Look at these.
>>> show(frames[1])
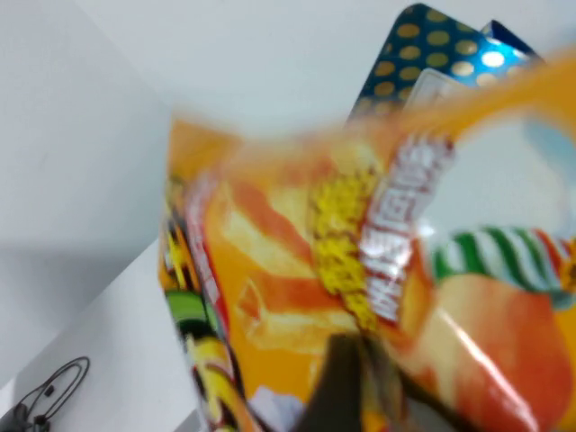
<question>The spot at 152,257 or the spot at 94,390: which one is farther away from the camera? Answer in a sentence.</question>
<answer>Of the spot at 152,257 and the spot at 94,390, the one with the larger depth is the spot at 152,257.</answer>
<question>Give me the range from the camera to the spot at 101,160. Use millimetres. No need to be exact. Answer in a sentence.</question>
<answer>Judging by eye, the spot at 101,160 is 951 millimetres from the camera.</answer>
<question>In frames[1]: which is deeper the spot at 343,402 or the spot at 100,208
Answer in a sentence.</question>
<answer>Between the spot at 343,402 and the spot at 100,208, the one lying at greater depth is the spot at 100,208.</answer>
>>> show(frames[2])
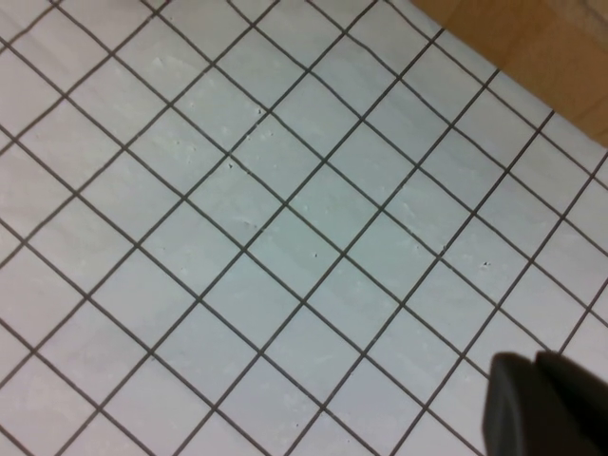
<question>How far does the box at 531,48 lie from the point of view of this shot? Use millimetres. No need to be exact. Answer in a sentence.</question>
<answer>The camera is separated from the box at 531,48 by 368 millimetres.</answer>
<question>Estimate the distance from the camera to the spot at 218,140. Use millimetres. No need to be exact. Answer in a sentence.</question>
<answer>Relative to the camera, the spot at 218,140 sits at a depth of 364 millimetres.</answer>
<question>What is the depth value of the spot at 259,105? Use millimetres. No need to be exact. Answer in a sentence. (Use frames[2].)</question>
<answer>The distance between the lens and the spot at 259,105 is 373 millimetres.</answer>
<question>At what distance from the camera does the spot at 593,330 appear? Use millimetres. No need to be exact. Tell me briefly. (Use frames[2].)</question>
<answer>The spot at 593,330 is at a depth of 373 millimetres.</answer>
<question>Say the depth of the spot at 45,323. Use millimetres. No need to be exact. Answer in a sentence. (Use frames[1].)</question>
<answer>Judging by eye, the spot at 45,323 is 1068 millimetres from the camera.</answer>
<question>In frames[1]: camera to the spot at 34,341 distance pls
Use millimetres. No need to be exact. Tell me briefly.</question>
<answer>The spot at 34,341 is at a depth of 1076 millimetres.</answer>
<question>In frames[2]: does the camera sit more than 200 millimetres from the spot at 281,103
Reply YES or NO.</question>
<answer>YES</answer>
